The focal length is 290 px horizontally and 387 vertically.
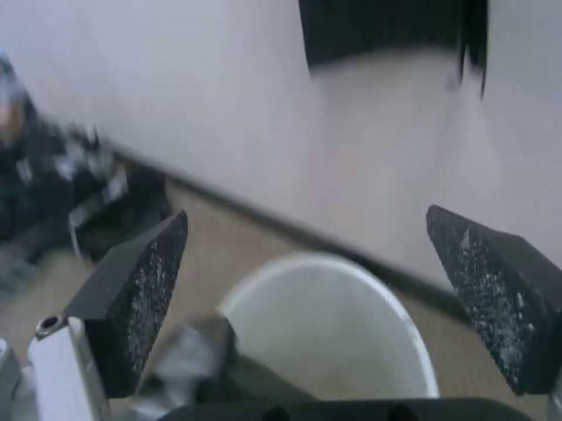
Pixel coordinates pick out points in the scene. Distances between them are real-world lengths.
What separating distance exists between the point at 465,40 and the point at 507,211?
0.222 m

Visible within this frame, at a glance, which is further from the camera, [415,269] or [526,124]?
[415,269]

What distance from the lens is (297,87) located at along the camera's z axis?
1.791 ft

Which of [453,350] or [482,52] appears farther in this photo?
[453,350]

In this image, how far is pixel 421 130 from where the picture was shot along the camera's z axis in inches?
18.23

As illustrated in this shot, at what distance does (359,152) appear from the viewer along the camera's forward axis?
546mm

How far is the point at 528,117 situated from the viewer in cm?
37.3

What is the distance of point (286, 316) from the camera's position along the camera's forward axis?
452mm

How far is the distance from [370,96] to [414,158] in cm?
11.2

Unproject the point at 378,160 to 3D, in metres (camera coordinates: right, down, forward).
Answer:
(0.181, -0.070, 0.532)

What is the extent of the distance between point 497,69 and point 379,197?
9.84 inches

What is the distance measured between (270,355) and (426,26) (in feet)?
1.358

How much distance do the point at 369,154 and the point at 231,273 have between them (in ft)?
1.467

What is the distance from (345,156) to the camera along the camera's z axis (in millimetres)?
567

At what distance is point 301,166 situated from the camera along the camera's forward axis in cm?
63.8

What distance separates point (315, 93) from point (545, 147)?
346mm

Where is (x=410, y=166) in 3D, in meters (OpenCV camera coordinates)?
(0.228, -0.059, 0.503)

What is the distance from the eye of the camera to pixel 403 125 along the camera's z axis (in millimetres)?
475

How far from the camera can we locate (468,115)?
1.363ft

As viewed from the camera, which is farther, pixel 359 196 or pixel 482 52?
pixel 359 196

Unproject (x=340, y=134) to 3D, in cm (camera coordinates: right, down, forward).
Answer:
(11.3, -11.0, 54.9)
